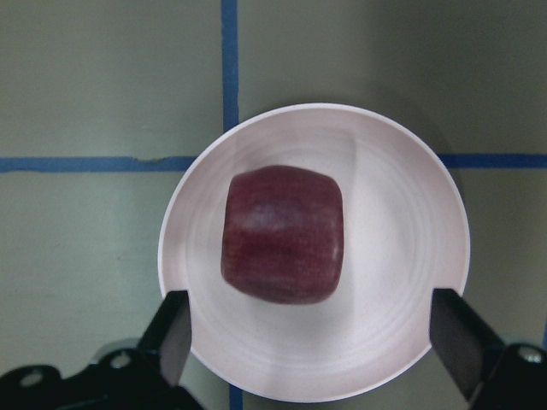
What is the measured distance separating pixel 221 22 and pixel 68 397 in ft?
0.702

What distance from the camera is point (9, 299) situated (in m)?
0.275

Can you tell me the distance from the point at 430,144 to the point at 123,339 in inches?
9.94

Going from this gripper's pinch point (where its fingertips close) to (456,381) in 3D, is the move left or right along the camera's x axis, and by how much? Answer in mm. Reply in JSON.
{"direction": "right", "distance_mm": 43}

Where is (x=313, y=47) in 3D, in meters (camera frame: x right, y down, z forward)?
(0.020, -0.096, 0.247)

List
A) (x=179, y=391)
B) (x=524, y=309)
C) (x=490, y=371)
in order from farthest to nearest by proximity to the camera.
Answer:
1. (x=524, y=309)
2. (x=490, y=371)
3. (x=179, y=391)

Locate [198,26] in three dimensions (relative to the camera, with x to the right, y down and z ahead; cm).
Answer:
(-4.9, -10.7, 24.1)

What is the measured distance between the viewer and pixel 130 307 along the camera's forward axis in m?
0.281

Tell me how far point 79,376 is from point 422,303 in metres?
0.229

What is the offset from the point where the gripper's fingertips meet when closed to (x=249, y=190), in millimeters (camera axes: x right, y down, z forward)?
(-26, -45, 38)

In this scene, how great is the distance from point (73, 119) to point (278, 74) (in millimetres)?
131

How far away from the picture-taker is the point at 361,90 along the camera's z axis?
25.4 cm

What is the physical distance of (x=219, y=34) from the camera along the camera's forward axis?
242 mm

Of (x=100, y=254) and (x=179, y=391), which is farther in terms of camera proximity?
(x=100, y=254)

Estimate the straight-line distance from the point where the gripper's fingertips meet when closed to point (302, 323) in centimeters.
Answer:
13.4

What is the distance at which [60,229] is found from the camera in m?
0.265

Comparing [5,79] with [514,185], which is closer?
[5,79]

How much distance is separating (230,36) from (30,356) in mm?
263

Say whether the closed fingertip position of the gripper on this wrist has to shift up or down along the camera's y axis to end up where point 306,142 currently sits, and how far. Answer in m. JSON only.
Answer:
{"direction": "up", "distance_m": 0.077}

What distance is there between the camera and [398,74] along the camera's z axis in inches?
9.94

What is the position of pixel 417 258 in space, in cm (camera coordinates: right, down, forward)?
(9.4, 3.8, 27.4)

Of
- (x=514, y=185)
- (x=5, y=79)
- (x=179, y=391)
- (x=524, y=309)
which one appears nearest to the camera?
(x=179, y=391)

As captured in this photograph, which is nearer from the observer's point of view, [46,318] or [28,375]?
[28,375]

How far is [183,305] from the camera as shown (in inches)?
5.27

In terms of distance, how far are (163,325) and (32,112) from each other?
0.655 ft

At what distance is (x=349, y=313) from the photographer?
285 mm

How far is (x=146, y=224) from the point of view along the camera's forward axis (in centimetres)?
26.7
